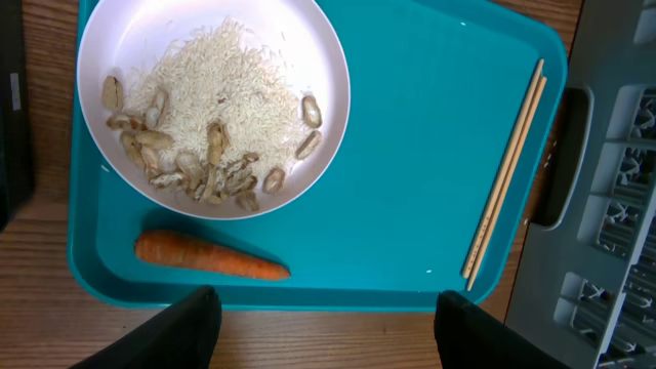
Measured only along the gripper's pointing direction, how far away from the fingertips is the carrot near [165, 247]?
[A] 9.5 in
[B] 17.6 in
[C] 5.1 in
[C] 5.1 in
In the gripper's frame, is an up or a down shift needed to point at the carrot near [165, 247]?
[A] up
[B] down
[B] down
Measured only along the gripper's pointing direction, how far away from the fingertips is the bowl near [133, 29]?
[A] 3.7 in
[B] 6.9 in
[B] 6.9 in
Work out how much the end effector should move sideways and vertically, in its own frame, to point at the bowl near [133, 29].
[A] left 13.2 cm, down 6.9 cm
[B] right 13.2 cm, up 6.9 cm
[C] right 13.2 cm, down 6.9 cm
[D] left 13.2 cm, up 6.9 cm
[D] left 13.2 cm, up 6.9 cm
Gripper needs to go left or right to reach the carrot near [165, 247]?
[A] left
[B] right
[A] left
